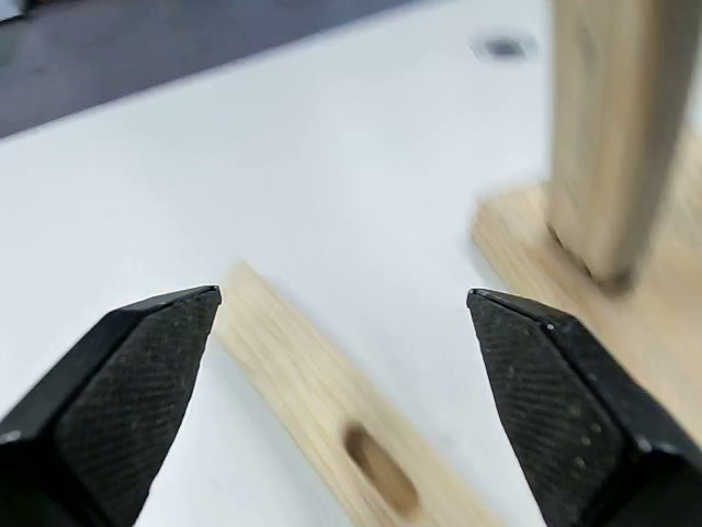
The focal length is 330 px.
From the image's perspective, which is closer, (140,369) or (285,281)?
(140,369)

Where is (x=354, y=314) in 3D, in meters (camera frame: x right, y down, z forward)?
(0.002, 0.020, 0.194)

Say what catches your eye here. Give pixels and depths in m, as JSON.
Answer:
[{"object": "slotted leg", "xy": [329, 428], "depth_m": 0.141}]

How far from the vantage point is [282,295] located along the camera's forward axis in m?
0.206

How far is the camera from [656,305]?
14.9cm

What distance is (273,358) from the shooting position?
6.63 inches

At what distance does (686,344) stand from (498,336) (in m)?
0.117

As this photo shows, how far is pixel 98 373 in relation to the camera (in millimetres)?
54

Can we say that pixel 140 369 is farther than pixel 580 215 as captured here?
No

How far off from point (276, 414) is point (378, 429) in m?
0.046

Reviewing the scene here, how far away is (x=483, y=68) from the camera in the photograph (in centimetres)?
35.9

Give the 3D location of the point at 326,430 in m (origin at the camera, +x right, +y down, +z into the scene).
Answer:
(-0.010, 0.064, 0.141)

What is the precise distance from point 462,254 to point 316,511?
0.531 ft

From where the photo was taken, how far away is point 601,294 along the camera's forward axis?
156 millimetres

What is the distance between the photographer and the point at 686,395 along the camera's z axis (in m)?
0.126

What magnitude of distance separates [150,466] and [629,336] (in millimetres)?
177

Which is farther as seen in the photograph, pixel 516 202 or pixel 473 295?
pixel 516 202

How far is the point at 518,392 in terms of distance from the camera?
0.240 ft
